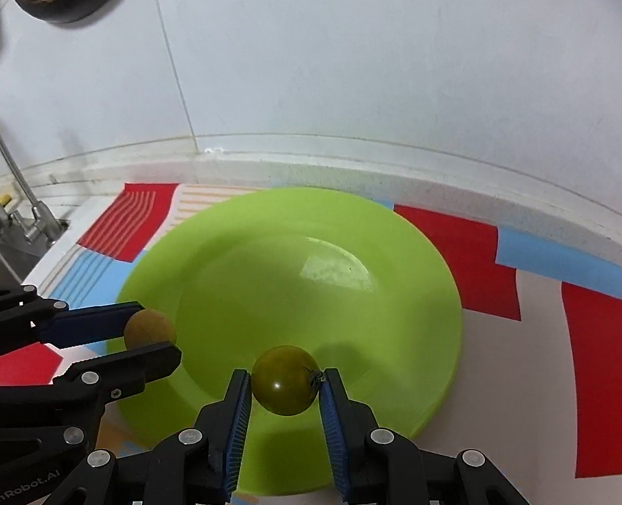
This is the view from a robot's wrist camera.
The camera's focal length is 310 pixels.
the spot at (x=243, y=105) z-depth (cm): 23.5
the spot at (x=496, y=401) distance from lens (cm): 13.7
range the spot at (x=153, y=87) to the spot at (x=202, y=289) (cm): 20.2
